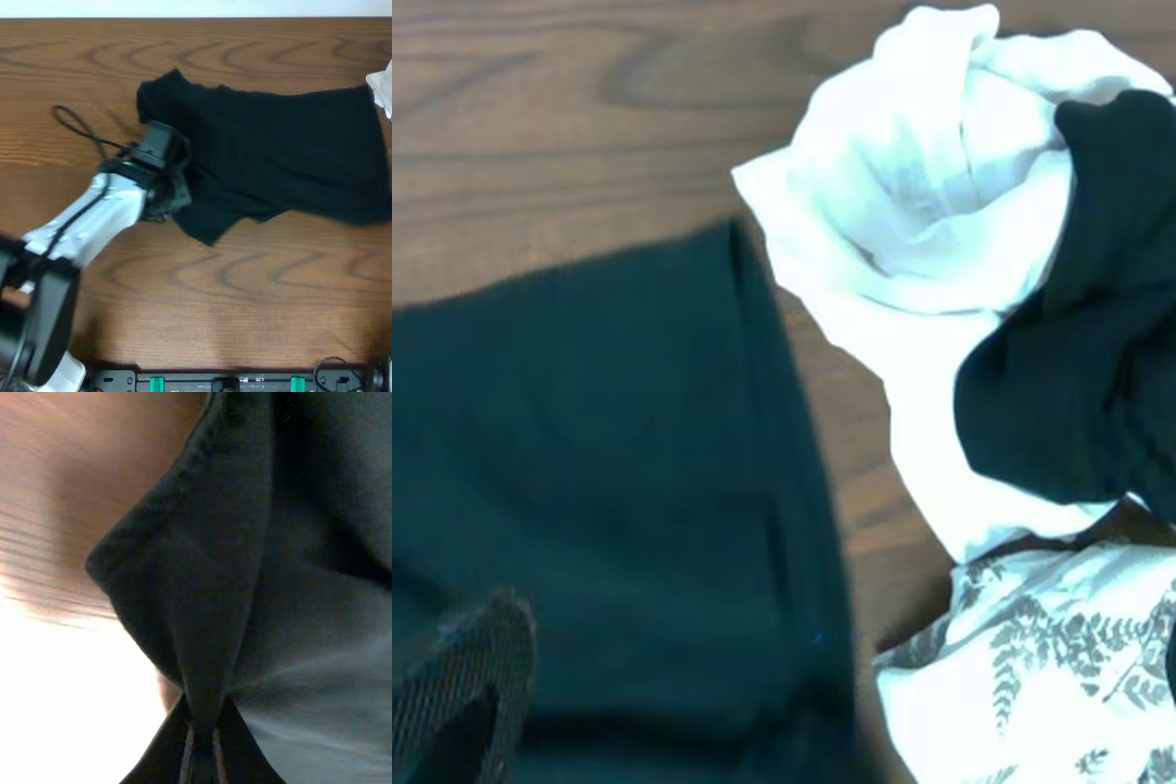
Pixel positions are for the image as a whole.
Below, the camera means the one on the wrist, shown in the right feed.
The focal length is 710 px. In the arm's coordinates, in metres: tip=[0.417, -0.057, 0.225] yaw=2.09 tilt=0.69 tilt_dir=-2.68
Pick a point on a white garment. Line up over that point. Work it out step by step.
White garment: pixel (919, 151)
Where the gripper would land: (827, 598)
Gap right in the image ≈ 0.037 m
Gap up in the image ≈ 0.191 m
Image right, in the arm's axes = (cos(yaw), sin(yaw)) = (cos(2.09), sin(2.09)) = (-0.496, 0.868)
Image up, in the arm's axes = (-sin(yaw), cos(yaw)) = (-0.868, -0.496)
Move = gap right × image right + gap up × image up = 0.037 × (-0.496, 0.868) + 0.191 × (-0.868, -0.496) = (-0.184, -0.063) m
New position = tip + move = (0.417, -0.057) + (-0.184, -0.063) = (0.233, -0.120) m
Length of the move = √((-0.184)² + (-0.063)²) = 0.194 m
Lined up before the move (within 0.02 m)? 0.194 ≥ 0.02, so no
